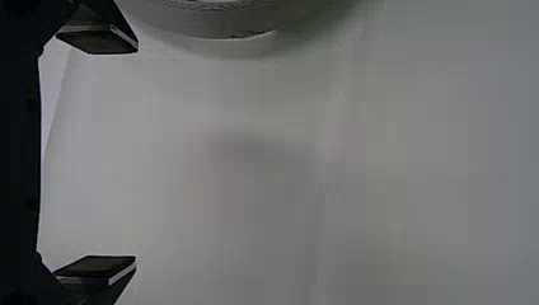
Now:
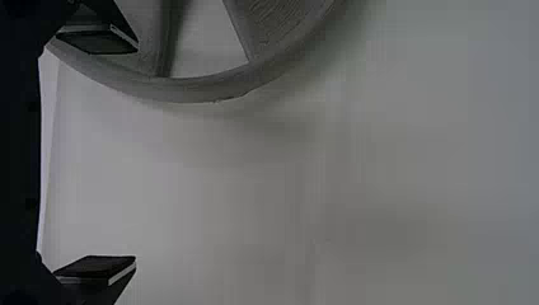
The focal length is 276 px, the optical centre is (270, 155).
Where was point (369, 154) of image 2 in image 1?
[386, 102]
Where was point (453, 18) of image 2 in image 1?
out of view
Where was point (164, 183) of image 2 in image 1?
[175, 122]
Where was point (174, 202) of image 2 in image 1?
[184, 142]
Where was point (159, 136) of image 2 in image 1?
[174, 75]
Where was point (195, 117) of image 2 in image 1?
[212, 58]
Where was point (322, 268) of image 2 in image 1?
[335, 220]
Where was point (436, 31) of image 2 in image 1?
out of view
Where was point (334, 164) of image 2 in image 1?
[351, 110]
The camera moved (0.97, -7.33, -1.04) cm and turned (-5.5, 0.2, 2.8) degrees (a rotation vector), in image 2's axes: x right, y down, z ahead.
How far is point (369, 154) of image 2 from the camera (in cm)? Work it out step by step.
In image 1: (386, 102)
Lens distortion: small
Without the rotation = (386, 102) rotated by (5.5, -0.2, -2.8) degrees = (384, 68)
Shift in y = 68 - 154 = -86 px
Pixels from centre = 68 - 155 = -87 px
Depth = (focal length * move down - pixels from centre * move ahead) / shift = (276 * (-7.33) - (-87) * (-1.04)) / (-86) = (-2023.08 - 90.48) / (-86) = -2113.56 / (-86) = 24.6 cm
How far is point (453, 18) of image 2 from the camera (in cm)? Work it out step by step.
In image 1: out of view, so can't triangulate
Depth by eye ≈ 24.2 cm
